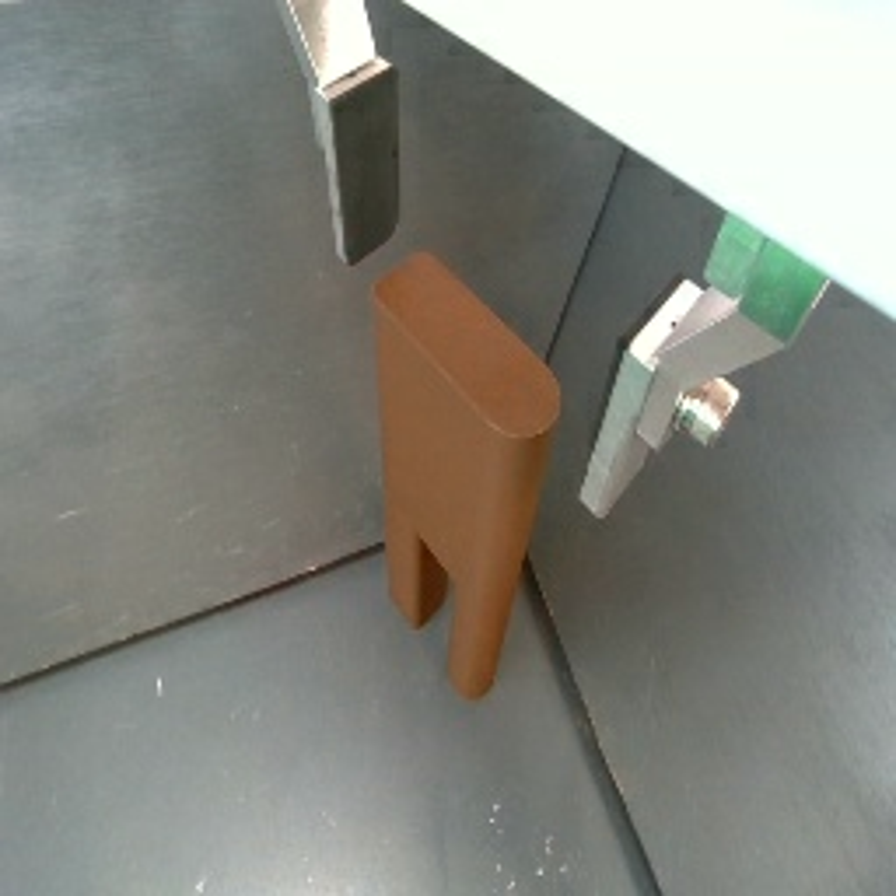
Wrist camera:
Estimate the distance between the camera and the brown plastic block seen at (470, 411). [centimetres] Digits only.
14.6

